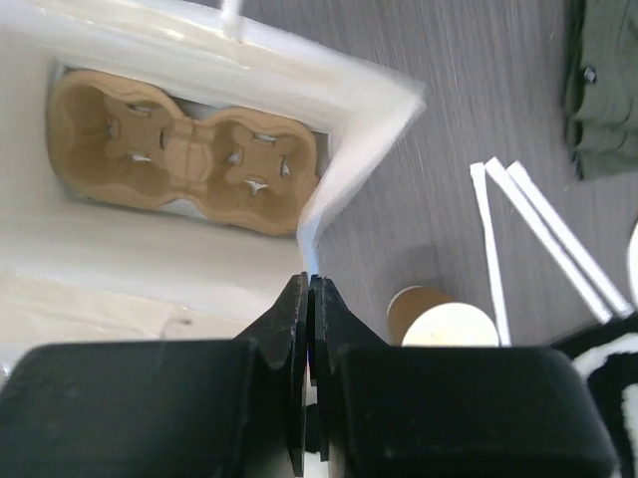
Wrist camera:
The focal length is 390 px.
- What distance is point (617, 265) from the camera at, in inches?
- 17.3 in
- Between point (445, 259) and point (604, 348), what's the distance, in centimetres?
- 20.0 cm
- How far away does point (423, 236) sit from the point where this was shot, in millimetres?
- 407 mm
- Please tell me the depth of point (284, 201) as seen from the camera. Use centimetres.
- 36.1 cm
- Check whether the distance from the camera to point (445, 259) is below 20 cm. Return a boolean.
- false
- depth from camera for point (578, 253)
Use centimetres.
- 43.0 cm
